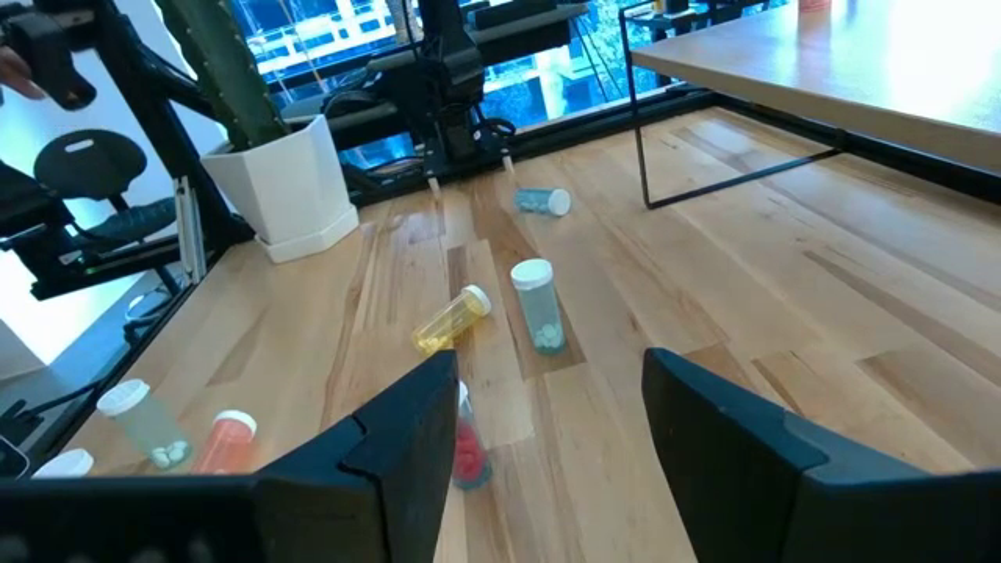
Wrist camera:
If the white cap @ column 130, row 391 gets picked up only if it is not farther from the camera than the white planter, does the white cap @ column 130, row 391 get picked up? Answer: Yes
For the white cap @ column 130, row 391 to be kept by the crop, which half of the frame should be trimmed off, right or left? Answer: Right
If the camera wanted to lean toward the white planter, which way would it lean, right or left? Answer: Left
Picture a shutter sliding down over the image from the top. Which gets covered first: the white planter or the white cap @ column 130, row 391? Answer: The white planter
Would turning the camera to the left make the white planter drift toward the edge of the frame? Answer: No
